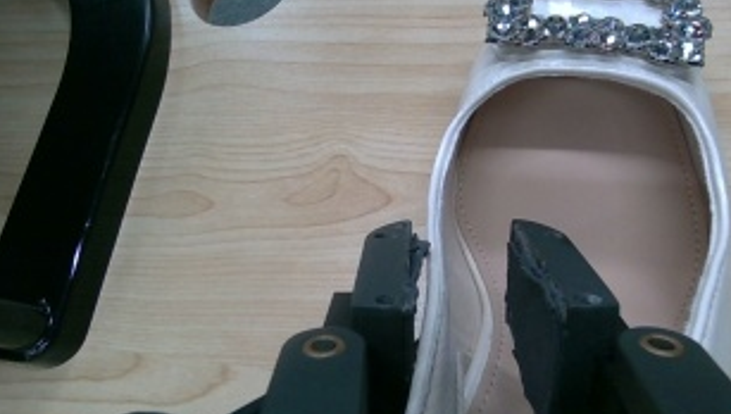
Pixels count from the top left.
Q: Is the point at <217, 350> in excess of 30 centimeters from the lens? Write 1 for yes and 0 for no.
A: 0
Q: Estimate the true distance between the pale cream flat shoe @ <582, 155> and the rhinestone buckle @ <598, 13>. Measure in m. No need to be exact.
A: 0.04 meters
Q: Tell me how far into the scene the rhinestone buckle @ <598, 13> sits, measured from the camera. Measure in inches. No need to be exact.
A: 5 inches
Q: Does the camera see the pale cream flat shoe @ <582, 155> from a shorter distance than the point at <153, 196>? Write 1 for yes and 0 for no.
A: 1
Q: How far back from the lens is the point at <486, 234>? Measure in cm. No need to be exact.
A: 16 centimeters
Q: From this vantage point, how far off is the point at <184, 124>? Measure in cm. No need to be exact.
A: 22 centimeters
